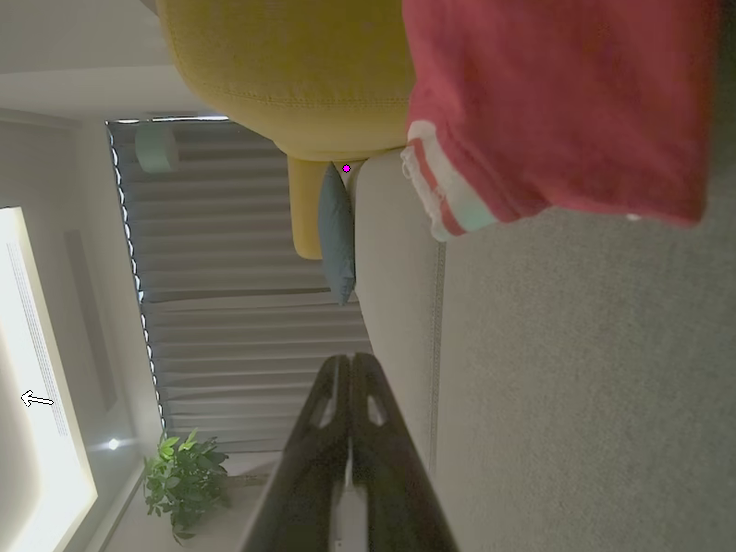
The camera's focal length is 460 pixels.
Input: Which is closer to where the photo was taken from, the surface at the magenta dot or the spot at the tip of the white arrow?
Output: The surface at the magenta dot.
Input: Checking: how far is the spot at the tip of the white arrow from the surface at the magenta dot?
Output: Approximately 246 centimeters.
